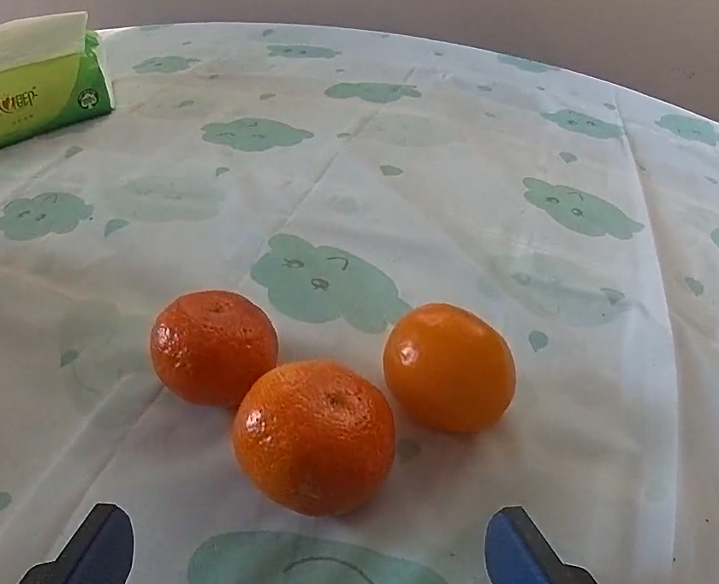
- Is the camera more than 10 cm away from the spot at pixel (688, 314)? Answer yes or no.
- Yes
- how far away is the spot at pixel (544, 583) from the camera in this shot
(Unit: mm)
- 77 mm
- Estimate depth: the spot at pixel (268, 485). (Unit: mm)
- 118 mm
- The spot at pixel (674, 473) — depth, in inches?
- 5.7 in
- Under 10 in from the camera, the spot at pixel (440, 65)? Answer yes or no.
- No
